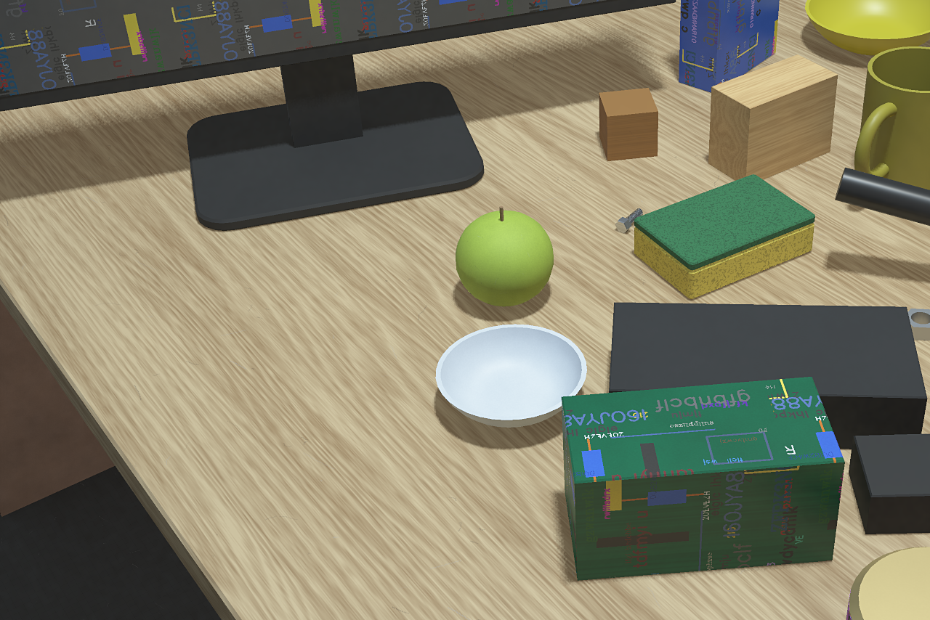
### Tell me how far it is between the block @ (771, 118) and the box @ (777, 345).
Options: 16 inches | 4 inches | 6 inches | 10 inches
10 inches

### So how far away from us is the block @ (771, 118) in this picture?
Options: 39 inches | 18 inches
39 inches

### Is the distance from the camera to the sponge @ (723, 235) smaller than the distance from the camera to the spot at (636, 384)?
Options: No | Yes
No

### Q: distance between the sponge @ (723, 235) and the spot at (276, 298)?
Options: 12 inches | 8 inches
12 inches

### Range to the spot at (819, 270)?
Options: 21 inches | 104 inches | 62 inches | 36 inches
36 inches

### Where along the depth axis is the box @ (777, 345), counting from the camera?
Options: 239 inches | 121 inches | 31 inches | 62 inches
31 inches

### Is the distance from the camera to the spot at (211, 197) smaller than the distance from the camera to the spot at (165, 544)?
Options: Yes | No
Yes

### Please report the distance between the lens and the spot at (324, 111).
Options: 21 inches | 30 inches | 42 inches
42 inches

